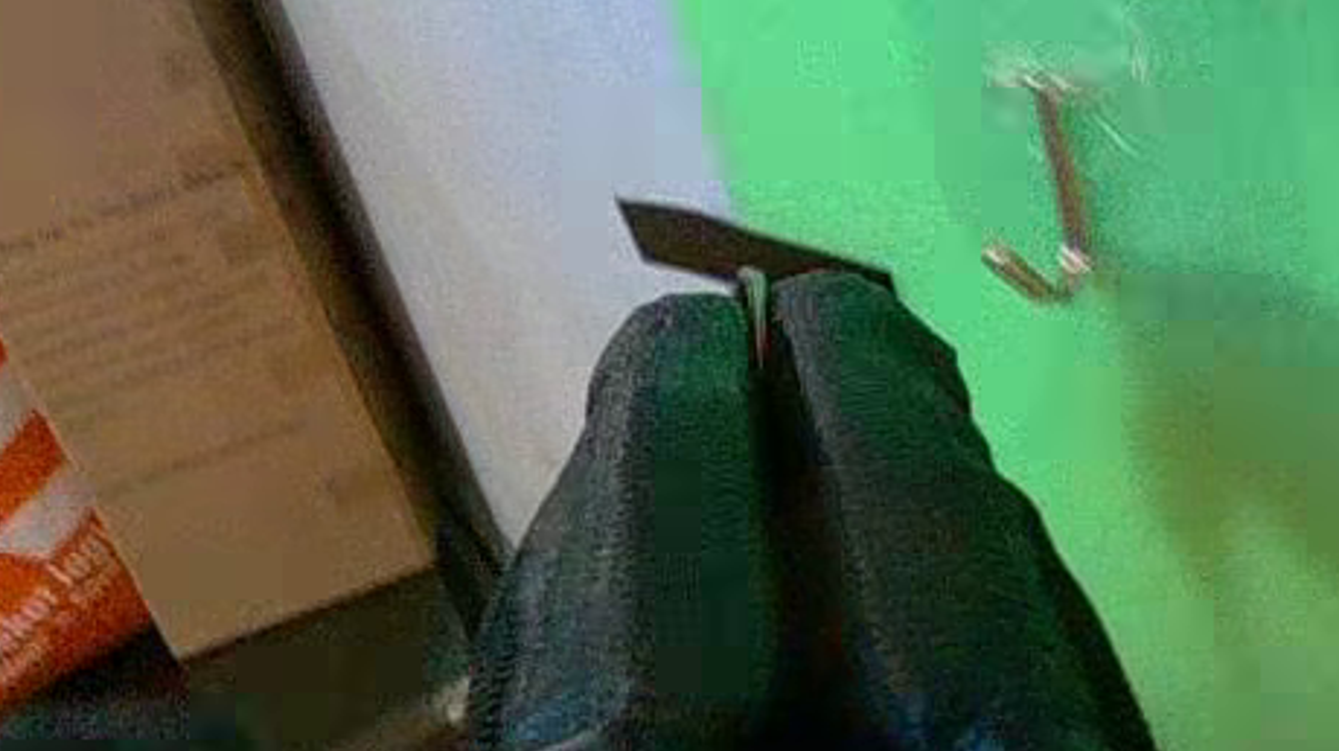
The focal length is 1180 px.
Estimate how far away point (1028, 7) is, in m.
0.13
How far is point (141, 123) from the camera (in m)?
0.62
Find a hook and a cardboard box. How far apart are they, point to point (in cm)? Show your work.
Hook: at (1046, 88), depth: about 13.0 cm
Cardboard box: at (82, 103), depth: about 61.8 cm
Gap in the image plane: about 34.8 cm
Depth gap = 61.8 - 13.0 = 48.8 cm
Total distance = sqrt(gap in the image plane^2 + depth gap^2) = sqrt(34.8^2 + 48.8^2) = 59.9 cm
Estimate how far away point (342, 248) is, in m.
0.73
